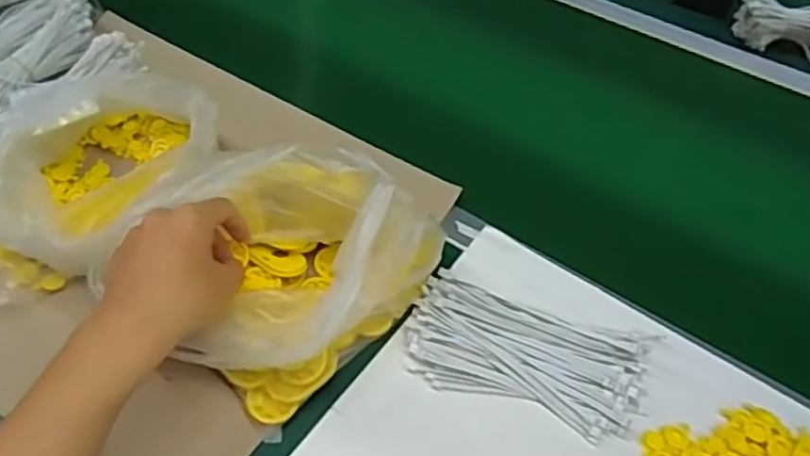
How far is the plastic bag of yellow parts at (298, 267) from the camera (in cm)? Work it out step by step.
Edge pixels: (178, 360), (373, 165)
True size ≈ 20.5 cm
Size in pixels = √((373 - 178)² + (360 - 165)²) = 276 px
Focal length ≈ 700 px
Depth = focal length · true size / size in pixels = 700 · 20.5 / 276 = 52.0 cm
